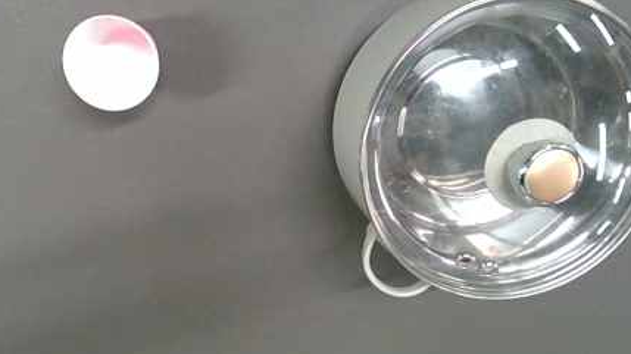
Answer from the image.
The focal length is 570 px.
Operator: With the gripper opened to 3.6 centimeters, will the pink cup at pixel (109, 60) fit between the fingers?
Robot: No.
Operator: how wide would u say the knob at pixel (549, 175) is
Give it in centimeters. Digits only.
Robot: 4.1
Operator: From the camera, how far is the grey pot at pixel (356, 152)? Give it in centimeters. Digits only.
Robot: 46.6
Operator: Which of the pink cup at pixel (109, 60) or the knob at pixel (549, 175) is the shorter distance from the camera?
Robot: knob
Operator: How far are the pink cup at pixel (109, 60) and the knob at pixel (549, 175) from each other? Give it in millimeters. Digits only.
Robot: 379
